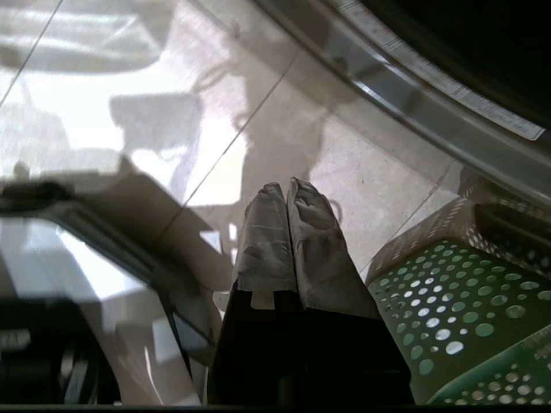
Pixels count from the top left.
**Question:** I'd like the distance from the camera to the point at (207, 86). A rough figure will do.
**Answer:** 60 cm

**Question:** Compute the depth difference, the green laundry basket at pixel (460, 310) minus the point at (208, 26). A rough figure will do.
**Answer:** -9 cm

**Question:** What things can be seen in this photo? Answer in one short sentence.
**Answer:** The photo shows two gripper fingers, a tiled floor, a green basket with round holes, a curved grey rim around a dark opening, and a dark and silver object on the left.

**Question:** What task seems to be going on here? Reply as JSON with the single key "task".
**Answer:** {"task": "doing laundry"}

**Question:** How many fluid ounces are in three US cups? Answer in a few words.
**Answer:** 24 fluid ounces

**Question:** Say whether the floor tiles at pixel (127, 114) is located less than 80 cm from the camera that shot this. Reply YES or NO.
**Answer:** YES

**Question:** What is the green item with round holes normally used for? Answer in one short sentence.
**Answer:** It is normally used for holding and carrying laundry.

